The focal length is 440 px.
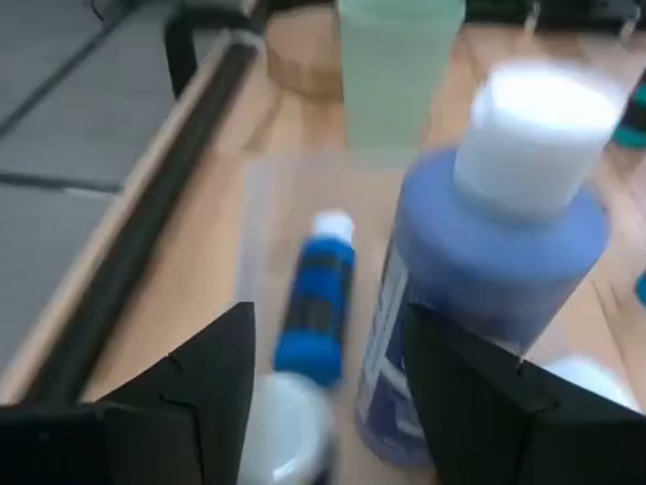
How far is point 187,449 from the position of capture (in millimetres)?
53

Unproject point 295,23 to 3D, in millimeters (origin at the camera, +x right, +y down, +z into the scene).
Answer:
(-29, -225, 448)

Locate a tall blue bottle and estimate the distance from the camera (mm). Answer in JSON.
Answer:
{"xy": [499, 270], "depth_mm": 91}

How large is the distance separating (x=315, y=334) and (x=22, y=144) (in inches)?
85.73

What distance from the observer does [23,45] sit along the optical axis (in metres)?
2.552

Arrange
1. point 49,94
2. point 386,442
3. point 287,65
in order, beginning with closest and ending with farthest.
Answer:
1. point 386,442
2. point 287,65
3. point 49,94

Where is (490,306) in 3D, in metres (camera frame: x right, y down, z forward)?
(0.036, 0.014, 0.097)

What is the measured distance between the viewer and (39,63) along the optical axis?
237.9cm

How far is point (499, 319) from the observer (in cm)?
9.9

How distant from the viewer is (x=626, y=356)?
236 mm

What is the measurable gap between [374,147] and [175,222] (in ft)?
0.524

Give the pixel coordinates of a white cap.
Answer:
[287,430]

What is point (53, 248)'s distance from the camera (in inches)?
56.39

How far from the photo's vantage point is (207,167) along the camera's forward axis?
1.105 feet

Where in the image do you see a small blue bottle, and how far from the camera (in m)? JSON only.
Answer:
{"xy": [318, 303], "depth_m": 0.211}

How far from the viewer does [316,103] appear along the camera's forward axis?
40.4cm

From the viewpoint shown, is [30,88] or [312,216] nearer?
[312,216]

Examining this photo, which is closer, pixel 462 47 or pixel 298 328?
pixel 298 328

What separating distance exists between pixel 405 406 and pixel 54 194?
72.55 inches
